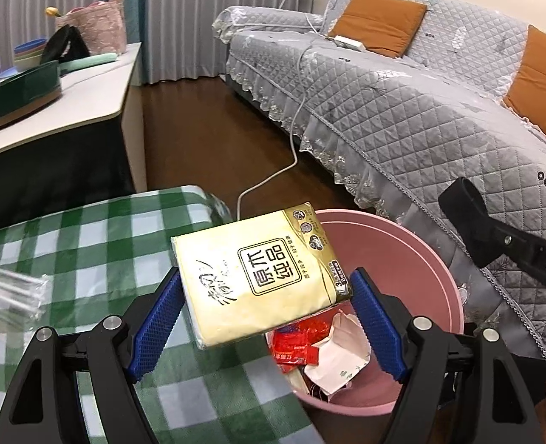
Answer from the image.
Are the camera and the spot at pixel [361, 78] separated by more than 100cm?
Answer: No
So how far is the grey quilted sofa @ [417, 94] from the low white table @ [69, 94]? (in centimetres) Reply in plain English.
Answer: In the real scene, the grey quilted sofa @ [417, 94] and the low white table @ [69, 94] are separated by 62.7cm, point to point.
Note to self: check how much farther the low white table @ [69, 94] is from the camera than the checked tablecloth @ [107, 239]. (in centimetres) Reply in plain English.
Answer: With the checked tablecloth @ [107, 239] set to zero depth, the low white table @ [69, 94] sits at 4.6cm.
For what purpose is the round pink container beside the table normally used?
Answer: It is normally used for collecting rubbish.
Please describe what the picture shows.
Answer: A gripper with blue finger pads holds a yellow and gold package near a pink bin containing discarded wrappers, between a table with a green and white checked cloth and a grey quilted sofa with orange cushions.
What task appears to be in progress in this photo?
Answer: The gripper appears to be disposing of an item by dropping it into a bin.
